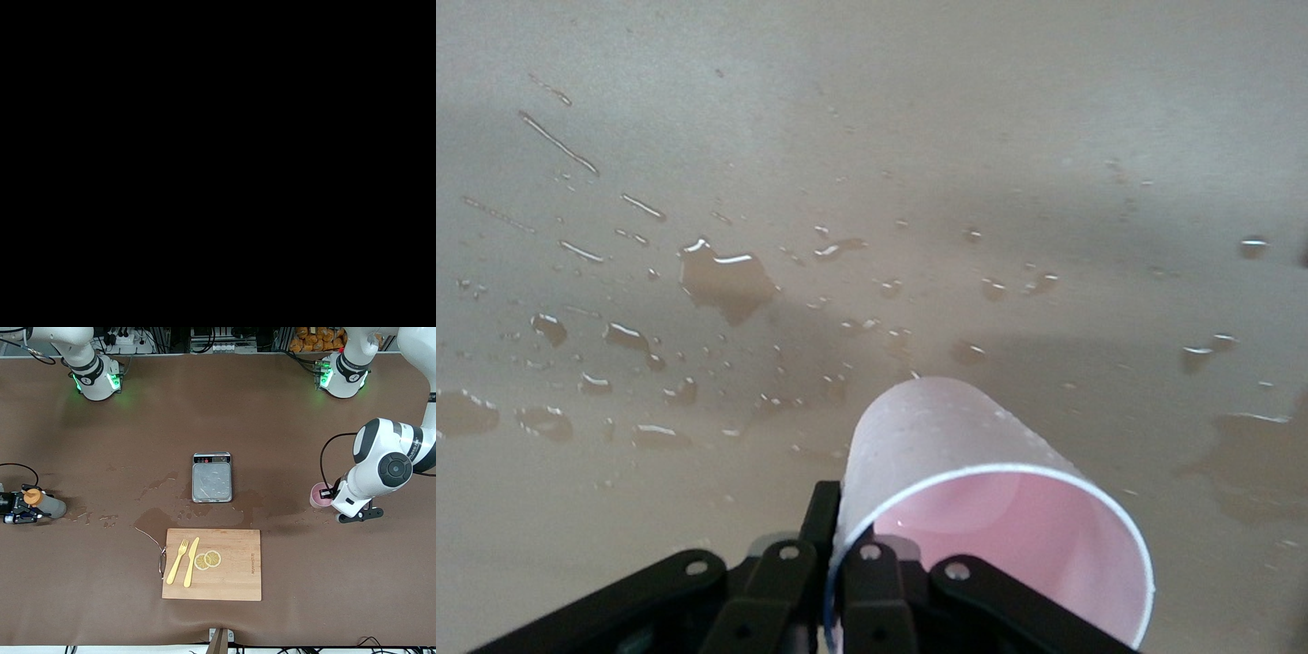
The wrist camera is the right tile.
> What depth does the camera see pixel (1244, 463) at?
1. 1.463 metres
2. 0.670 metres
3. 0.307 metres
3. 0.307 metres
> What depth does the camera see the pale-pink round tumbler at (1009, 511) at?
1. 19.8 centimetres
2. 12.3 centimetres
1. 19.8 centimetres
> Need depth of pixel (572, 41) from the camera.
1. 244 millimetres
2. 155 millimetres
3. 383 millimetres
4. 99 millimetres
1. 244 millimetres
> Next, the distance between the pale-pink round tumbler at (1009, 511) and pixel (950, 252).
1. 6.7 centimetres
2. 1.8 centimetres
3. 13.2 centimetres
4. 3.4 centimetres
3. 13.2 centimetres
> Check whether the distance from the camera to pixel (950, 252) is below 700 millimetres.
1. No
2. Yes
2. Yes
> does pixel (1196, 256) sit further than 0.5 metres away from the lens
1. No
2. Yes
1. No
